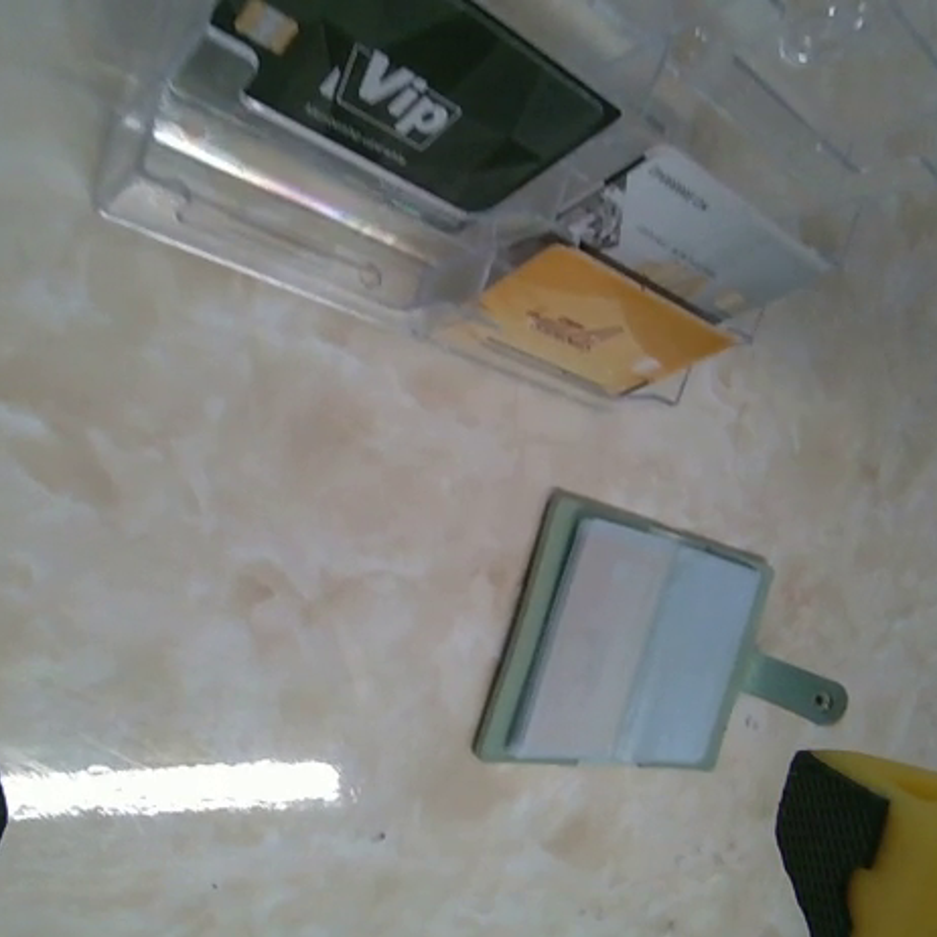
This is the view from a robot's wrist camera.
Prompt: depth from camera for the black card at 418,86
In mm, please. Number only.
Response: 176

Prompt: In the image from the wrist camera, what shift lines the gripper up on the black card at 418,86, in mm? Number only. Use signs: + is right and up.
Response: [+6, +76]

